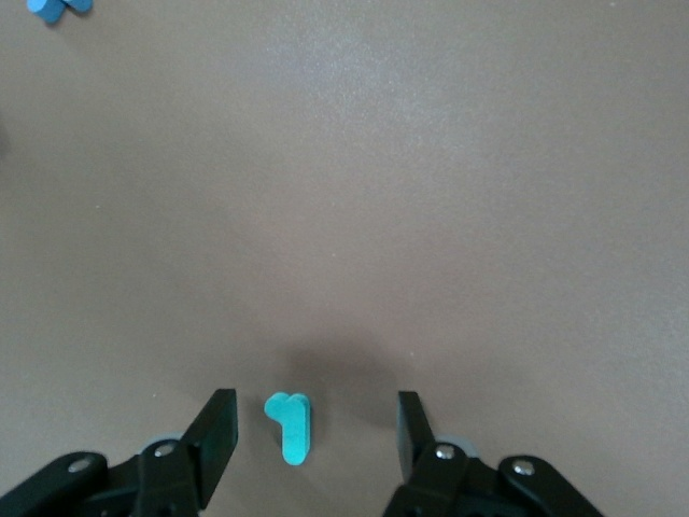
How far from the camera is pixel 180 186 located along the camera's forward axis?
17.4cm

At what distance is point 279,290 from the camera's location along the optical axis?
168 mm

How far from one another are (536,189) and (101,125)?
181 mm

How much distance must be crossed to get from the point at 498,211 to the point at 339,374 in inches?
3.44

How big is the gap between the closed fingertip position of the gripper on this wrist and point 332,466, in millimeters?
24

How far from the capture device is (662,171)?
146 millimetres

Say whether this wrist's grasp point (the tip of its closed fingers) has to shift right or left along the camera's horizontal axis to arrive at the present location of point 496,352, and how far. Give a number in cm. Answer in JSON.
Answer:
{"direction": "right", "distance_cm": 6.7}

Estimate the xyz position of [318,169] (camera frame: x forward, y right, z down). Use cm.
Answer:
(16.5, -1.1, -3.6)

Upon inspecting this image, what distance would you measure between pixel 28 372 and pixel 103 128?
114 mm

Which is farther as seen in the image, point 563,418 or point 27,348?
point 27,348

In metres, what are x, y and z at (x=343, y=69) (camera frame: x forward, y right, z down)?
(0.163, -0.001, -0.075)

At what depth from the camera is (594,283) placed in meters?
0.150

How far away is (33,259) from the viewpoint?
0.607 ft

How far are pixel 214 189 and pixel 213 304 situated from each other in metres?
0.048

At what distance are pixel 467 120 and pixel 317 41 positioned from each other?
67 mm

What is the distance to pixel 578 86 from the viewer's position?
0.150 meters

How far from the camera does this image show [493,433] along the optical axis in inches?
6.14

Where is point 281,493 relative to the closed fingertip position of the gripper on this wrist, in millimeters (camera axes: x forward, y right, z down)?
(5, -16, 36)

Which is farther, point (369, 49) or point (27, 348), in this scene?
point (27, 348)

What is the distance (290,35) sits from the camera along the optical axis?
0.166 m

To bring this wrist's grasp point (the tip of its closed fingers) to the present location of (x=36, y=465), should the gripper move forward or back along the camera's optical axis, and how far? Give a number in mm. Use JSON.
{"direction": "forward", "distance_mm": 23}

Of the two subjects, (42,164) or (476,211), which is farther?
(42,164)

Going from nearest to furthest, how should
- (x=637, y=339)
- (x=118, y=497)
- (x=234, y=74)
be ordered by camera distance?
1. (x=118, y=497)
2. (x=637, y=339)
3. (x=234, y=74)

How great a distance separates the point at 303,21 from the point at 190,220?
0.092 meters

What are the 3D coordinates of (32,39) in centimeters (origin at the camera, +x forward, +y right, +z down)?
(18.3, -13.9, -9.8)

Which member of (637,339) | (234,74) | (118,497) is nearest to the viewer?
(118,497)

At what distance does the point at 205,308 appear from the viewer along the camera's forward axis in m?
0.173
